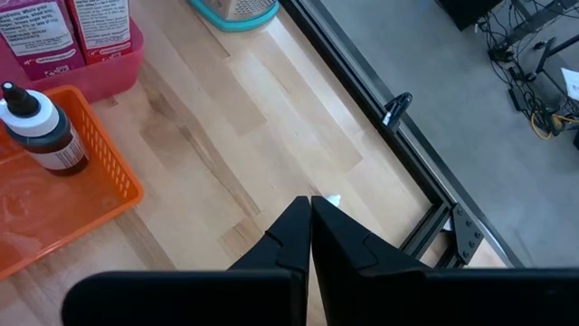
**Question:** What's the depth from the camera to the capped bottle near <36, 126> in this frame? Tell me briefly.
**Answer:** Roughly 18.5 centimeters from the viewpoint.

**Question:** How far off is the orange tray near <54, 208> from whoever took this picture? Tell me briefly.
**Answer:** About 25.1 centimeters.

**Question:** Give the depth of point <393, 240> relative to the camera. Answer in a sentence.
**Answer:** That's 37.7 centimeters.

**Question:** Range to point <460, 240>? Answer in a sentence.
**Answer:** I'd say 39.1 centimeters.

